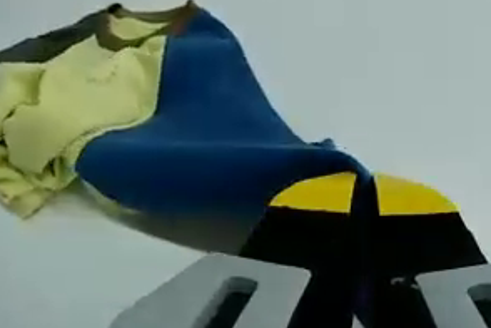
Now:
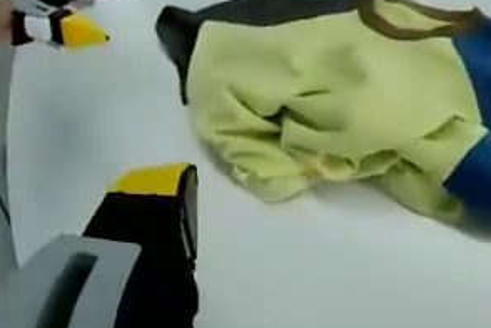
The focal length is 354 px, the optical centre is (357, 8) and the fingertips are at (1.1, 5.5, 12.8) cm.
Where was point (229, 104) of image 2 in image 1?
out of view
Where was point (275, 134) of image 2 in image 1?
[6, 158]
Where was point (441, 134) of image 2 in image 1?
[94, 135]
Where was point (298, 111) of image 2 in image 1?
[6, 134]
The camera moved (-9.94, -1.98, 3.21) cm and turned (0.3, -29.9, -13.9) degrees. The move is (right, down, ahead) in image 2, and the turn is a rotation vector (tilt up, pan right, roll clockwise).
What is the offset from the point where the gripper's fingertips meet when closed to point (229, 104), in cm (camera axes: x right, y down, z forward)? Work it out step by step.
In image 1: out of view, so can't triangulate
Estimated depth ≈ 22.7 cm
Right of the camera ≈ -8.8 cm
Down from the camera ≈ 6.6 cm
From the fingertips = (right, down, depth) − fingertips = (-8.8, 6.6, 22.7) − (1.1, 5.5, 12.8) = (-9.9, 1.1, 9.9) cm
Is that point where the fingertips would close? no
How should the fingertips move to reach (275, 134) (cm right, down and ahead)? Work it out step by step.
In image 1: (6, 158)
Lens distortion: too large to triangulate
Estimated depth ≈ 22.8 cm
Right of the camera ≈ -5.6 cm
Down from the camera ≈ 8.7 cm
From the fingertips = (right, down, depth) − fingertips = (-5.6, 8.7, 22.8) − (1.1, 5.5, 12.8) = (-6.7, 3.2, 10.0) cm
Is that point where the fingertips would close? no
